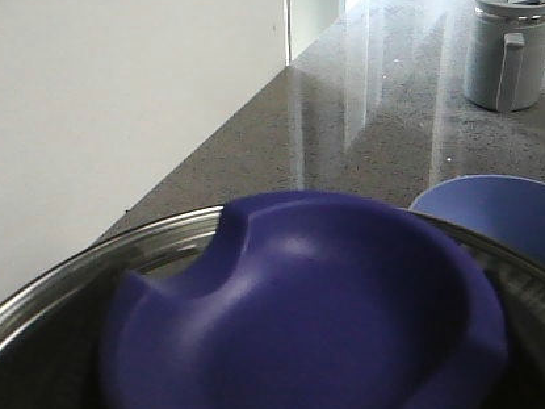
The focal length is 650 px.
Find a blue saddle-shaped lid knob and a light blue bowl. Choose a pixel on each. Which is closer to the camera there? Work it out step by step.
Blue saddle-shaped lid knob: at (331, 336), depth ≈ 9.7 cm
Light blue bowl: at (539, 218), depth ≈ 50.4 cm
Compare the depths: 9.7 < 50.4
Closer to the camera: blue saddle-shaped lid knob
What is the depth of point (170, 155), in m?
0.63
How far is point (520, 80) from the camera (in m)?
0.72
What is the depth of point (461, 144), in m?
0.69
